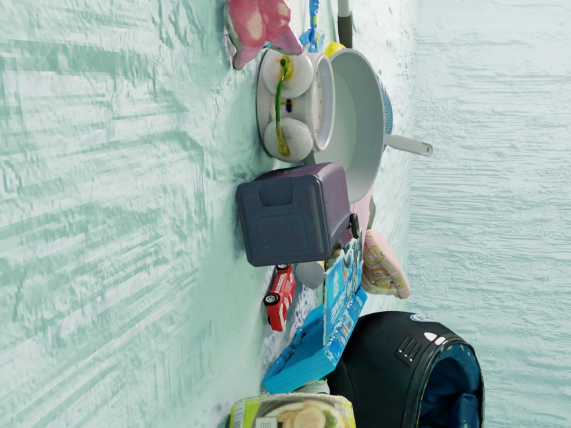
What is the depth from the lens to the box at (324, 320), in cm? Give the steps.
Opposite edges: (361, 240), (274, 393)
Physical size parallel to the image plane ≈ 22.3 cm
Size in pixels = √((361 − 274)² + (393 − 240)²) = 176 px
Focal length ≈ 610 px
Depth = focal length × physical size / size in pixels = 610 × 22.3 / 176 = 77.3 cm
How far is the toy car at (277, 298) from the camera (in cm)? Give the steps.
Opposite edges: (290, 264), (271, 329)
Physical size parallel to the image plane ≈ 7.8 cm
Size in pixels = √((290 − 271)² + (329 − 264)²) = 68 px
Depth = focal length × physical size / size in pixels = 610 × 7.8 / 68 = 70.0 cm
